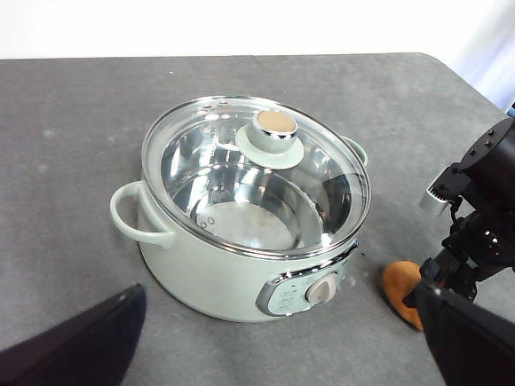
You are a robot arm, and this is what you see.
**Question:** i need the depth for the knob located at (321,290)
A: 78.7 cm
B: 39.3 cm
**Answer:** B

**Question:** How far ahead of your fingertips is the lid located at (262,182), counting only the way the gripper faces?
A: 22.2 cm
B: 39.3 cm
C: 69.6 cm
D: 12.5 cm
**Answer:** B

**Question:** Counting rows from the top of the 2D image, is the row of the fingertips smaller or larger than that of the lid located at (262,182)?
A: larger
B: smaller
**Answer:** A

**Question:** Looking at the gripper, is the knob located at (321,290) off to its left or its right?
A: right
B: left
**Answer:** A

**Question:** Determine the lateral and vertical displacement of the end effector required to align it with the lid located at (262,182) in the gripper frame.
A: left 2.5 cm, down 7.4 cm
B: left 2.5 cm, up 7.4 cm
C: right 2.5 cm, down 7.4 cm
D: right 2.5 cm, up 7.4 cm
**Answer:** A

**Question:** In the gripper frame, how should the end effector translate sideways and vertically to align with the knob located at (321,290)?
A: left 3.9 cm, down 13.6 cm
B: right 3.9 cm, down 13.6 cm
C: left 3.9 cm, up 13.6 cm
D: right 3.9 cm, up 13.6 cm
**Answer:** B

